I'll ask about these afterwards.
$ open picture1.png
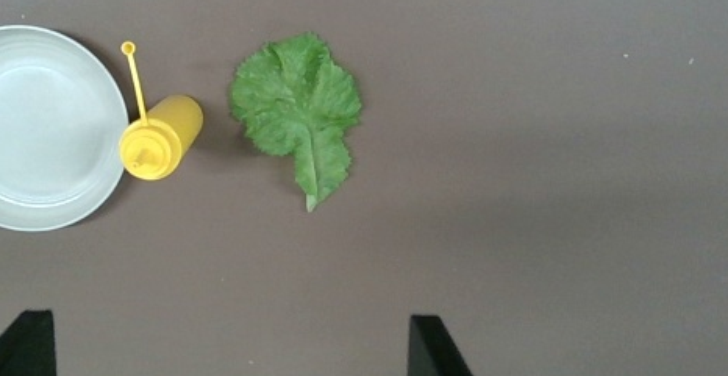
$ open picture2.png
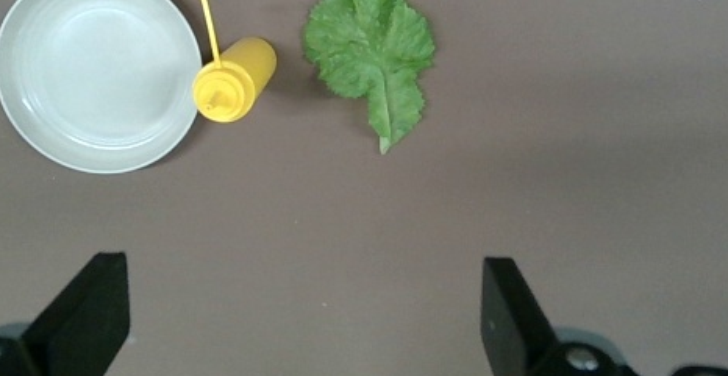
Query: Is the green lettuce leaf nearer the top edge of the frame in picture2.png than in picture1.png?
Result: Yes
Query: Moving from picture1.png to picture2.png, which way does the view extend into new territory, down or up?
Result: Down
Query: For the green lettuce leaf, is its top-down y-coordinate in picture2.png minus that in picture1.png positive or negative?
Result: Negative
